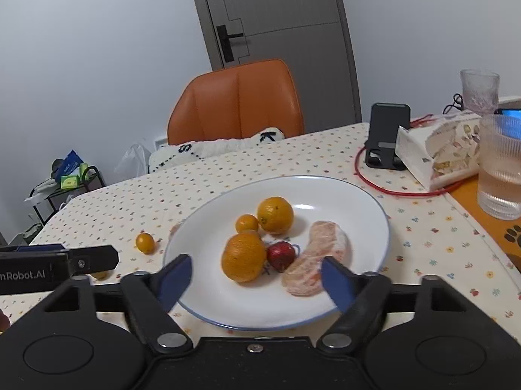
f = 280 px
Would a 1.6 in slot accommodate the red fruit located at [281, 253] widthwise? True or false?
true
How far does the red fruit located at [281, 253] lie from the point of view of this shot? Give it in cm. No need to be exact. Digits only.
24
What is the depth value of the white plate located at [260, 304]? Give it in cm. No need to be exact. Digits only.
22
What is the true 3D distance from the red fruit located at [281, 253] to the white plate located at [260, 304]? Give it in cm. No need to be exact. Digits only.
5
